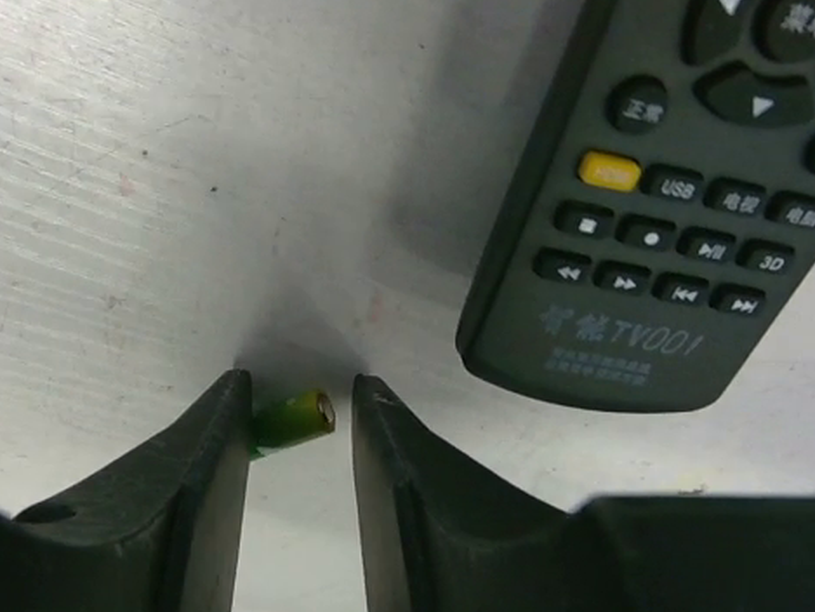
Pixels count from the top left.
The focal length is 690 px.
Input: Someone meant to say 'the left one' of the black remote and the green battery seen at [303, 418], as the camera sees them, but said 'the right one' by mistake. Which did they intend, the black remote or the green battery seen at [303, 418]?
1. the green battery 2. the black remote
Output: 1.
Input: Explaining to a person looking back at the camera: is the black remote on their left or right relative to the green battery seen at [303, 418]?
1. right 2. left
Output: 2.
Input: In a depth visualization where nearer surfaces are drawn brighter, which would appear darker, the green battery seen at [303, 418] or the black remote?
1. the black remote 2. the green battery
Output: 2.
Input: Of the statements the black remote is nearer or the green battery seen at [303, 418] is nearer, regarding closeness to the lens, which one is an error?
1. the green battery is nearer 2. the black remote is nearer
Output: 1.
